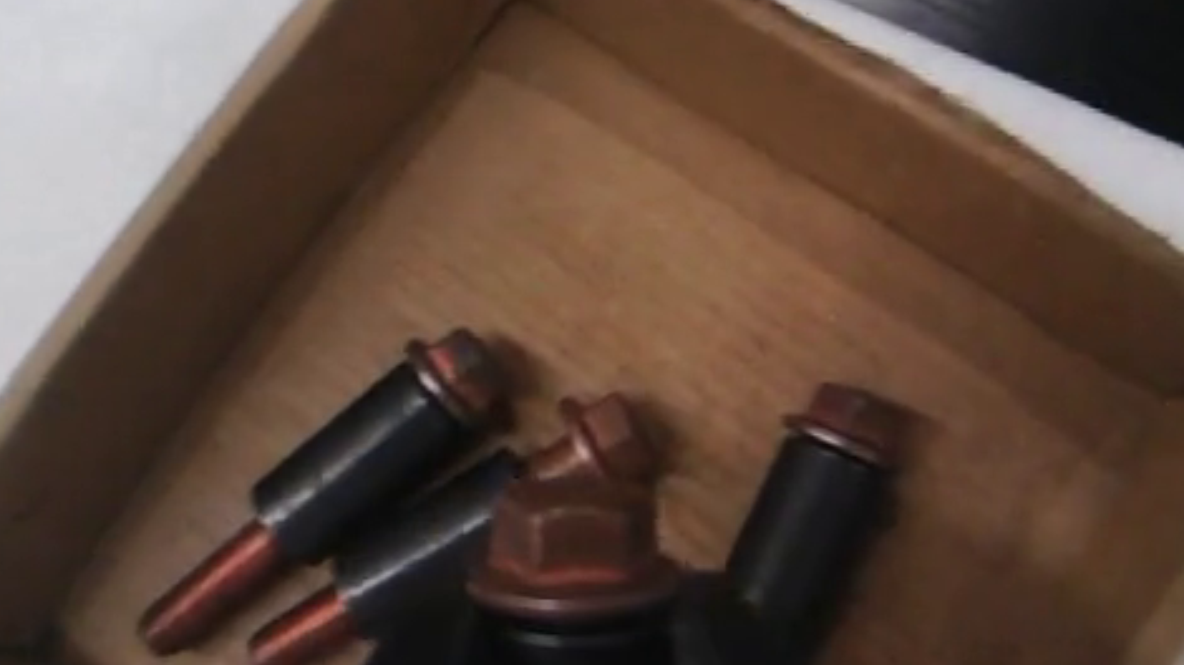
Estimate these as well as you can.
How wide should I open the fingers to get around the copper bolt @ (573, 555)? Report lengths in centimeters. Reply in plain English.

My estimate is 1.5cm.

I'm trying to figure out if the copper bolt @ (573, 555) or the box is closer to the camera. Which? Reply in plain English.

The copper bolt is the nearer one.

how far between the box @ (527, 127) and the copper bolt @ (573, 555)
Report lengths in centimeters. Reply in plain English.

~14.6cm

